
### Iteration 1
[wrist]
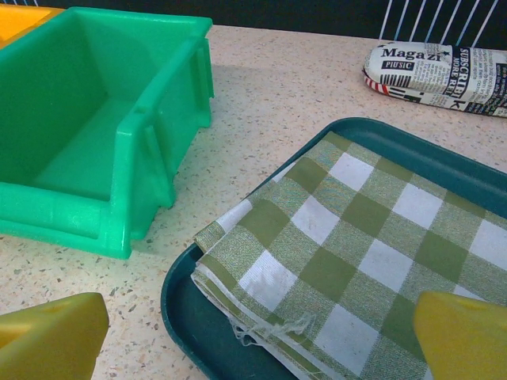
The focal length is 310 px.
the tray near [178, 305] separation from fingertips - 8.4 centimetres

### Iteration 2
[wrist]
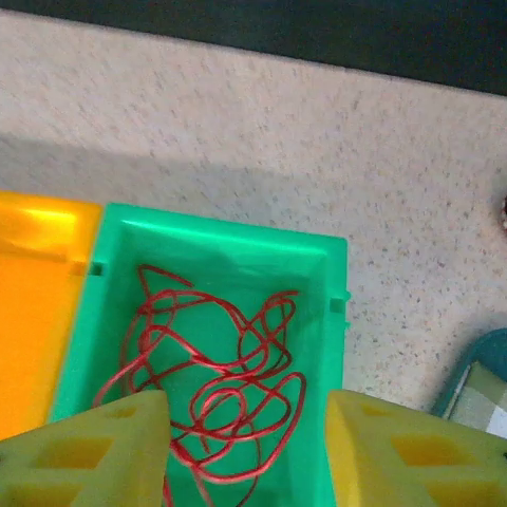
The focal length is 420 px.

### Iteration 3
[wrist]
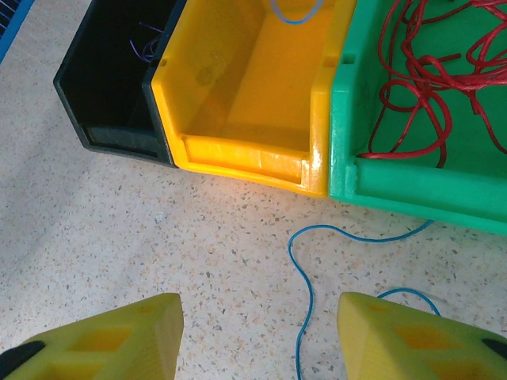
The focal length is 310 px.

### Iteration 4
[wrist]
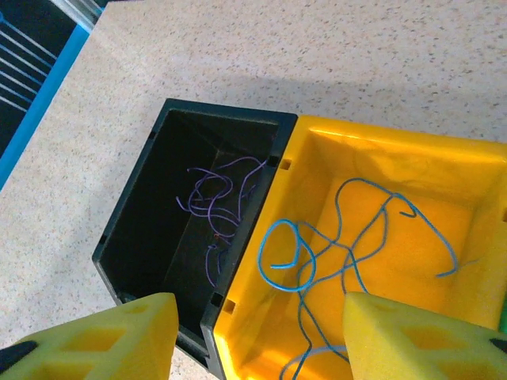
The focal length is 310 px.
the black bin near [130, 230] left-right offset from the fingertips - Left 10.0 centimetres
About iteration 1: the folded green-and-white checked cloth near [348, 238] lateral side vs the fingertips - Right
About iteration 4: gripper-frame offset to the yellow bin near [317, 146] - Right 3.9 centimetres, up 1.0 centimetres, forward 12.7 centimetres
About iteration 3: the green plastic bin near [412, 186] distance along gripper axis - 7.3 centimetres
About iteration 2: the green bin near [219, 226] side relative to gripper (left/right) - Left
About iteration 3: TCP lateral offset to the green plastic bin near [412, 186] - Right 7.8 centimetres
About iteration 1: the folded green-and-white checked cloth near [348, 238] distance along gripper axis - 8.8 centimetres
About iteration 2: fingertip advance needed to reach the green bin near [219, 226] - 11.9 centimetres
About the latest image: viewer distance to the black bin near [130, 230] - 24.6 centimetres
